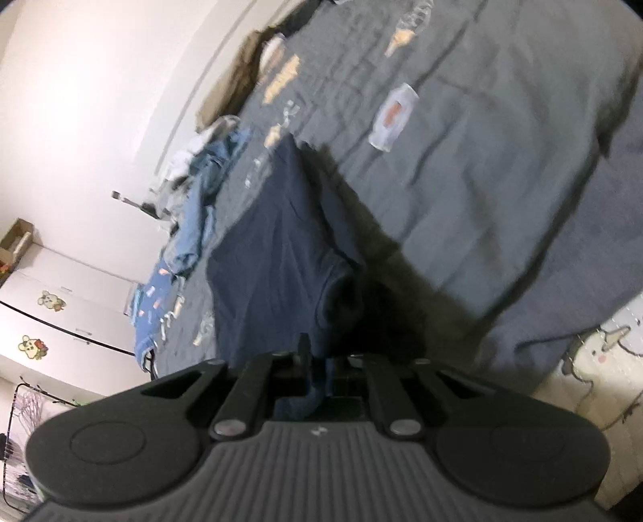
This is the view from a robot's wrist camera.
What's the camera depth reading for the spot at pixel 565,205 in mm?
108mm
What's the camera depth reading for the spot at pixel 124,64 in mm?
1213mm
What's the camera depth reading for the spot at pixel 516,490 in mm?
32mm
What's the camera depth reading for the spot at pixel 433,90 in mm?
195mm
